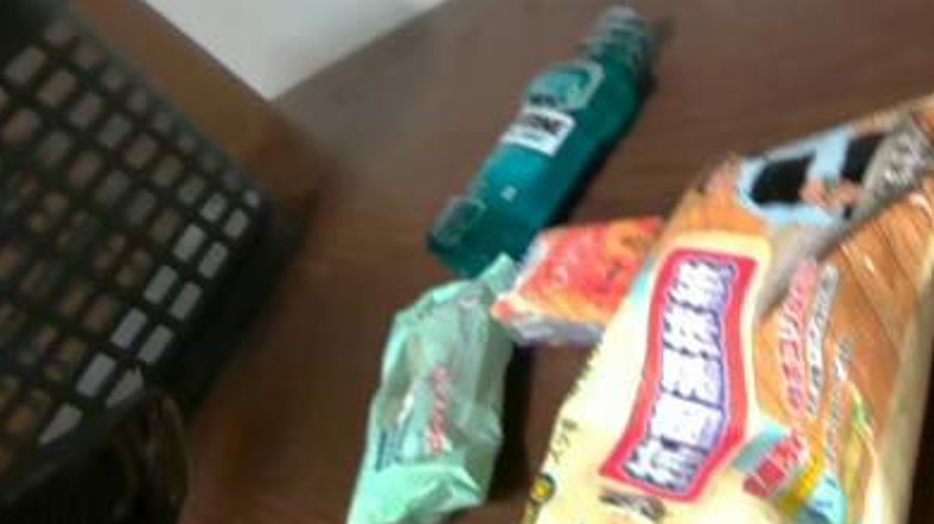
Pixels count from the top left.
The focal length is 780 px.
Q1. If I drag the teal bottle at column 580, row 104 straight toward the pale green packet at column 432, row 431, which way does it move in the image, right or left?
A1. left

Q2. If you listed the objects in the order a Hebrew reader scans a line, which comes last, the teal bottle at column 580, row 104 or the pale green packet at column 432, row 431?
A2. the pale green packet

